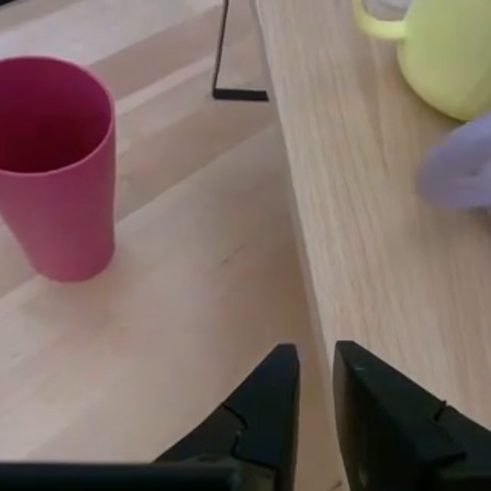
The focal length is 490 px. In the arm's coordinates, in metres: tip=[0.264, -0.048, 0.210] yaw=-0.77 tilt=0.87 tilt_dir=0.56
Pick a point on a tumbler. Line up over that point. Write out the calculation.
Tumbler: at (41, 160)
Spot straight below the gripper: (179, 475)
Offset right in the picture: about -0.106 m
Offset up in the picture: about 0.174 m
Picture right, in the arm's axes = (cos(yaw), sin(yaw)) = (cos(-0.77), sin(-0.77)) = (0.718, -0.696)
Picture up, in the arm's axes = (-sin(yaw), cos(yaw)) = (0.696, 0.718)
Move = offset right * picture right + offset up * picture up = -0.106 * (0.718, -0.696) + 0.174 * (0.696, 0.718) = (0.045, 0.199) m
Target = tip + move = (0.264, -0.048) + (0.045, 0.199) = (0.309, 0.151) m
Length of the move = sqrt(0.045^2 + 0.199^2) = 0.204 m
Lined up to begin with (within 0.02 m)? 0.204 >= 0.02, so no
